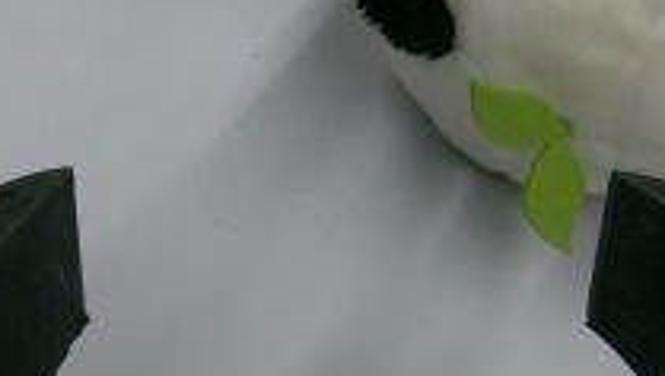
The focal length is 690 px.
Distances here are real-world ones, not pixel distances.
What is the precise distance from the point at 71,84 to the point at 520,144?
153 mm

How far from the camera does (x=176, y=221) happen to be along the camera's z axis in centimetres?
21.7

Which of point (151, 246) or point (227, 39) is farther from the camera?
point (227, 39)

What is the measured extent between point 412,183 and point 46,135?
12.5cm

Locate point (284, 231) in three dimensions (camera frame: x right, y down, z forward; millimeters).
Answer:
(-16, 14, 222)

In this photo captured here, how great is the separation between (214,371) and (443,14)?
0.117 metres

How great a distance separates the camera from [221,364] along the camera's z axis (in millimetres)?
196

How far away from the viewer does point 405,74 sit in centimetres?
21.8

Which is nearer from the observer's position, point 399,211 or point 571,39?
point 571,39

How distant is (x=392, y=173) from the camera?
239 mm

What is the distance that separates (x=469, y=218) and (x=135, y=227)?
0.109 metres

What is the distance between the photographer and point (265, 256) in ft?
0.708

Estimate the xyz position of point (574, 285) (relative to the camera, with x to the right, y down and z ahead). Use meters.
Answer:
(0.076, 0.031, 0.227)

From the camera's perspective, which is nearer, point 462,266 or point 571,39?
point 571,39

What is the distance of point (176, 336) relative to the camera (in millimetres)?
198

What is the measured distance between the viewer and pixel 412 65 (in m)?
0.210

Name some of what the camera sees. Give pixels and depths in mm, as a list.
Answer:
- green leaf [539, 154]: 192 mm

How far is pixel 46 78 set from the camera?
23.8 centimetres
